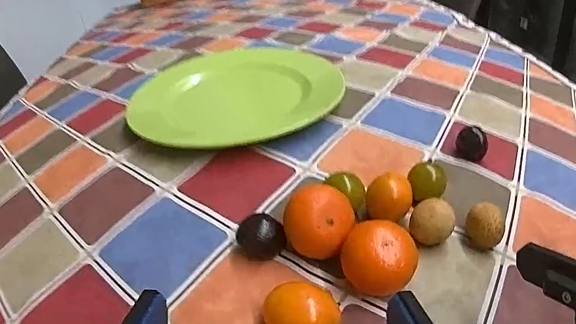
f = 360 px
Which way would you flick the dark fruit at (259, 235), left or right from the camera's view, to widen its gap to the brown round fruit at (432, 222)? Answer: left
To crop the dark fruit at (259, 235) out of this picture while leaving the brown round fruit at (432, 222) in, which edge, right or left, should the crop come from? Answer: left
